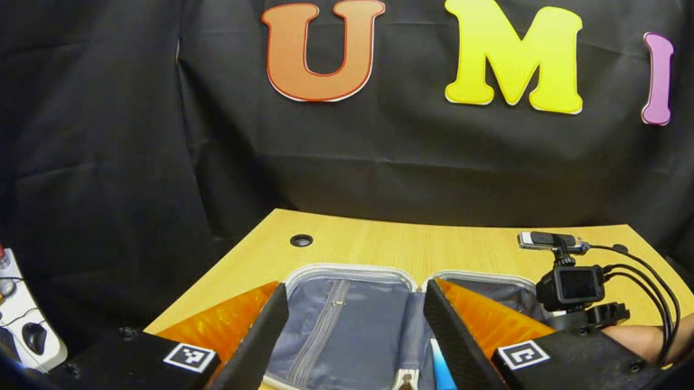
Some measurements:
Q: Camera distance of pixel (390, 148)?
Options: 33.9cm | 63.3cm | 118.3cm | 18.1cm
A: 63.3cm
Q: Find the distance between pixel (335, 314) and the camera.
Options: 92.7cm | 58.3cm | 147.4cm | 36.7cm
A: 36.7cm
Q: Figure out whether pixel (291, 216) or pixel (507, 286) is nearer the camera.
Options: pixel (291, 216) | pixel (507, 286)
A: pixel (507, 286)
